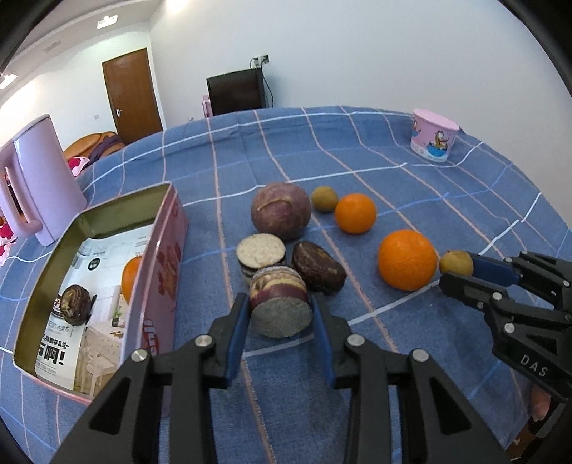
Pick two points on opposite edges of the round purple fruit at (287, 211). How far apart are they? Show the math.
Real size ≈ 4.7 cm
Opposite edges: (253, 199), (309, 219)
Size in pixels = √((309 − 253)² + (219 − 199)²) = 59 px
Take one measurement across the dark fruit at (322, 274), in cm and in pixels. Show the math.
Real size ≈ 4.0 cm
Opposite edges: (293, 247), (339, 290)
Size in pixels = √((339 − 293)² + (290 − 247)²) = 63 px
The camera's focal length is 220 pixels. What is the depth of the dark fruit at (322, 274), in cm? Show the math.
Depth = focal length × real size / size in pixels = 220 × 4.0 / 63 = 14.0 cm
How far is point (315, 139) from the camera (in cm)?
35.0
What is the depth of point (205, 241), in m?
0.191
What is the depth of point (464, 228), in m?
0.179
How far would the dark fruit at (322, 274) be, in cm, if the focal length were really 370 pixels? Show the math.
Depth = focal length × real size / size in pixels = 370 × 4.0 / 63 = 23.5 cm
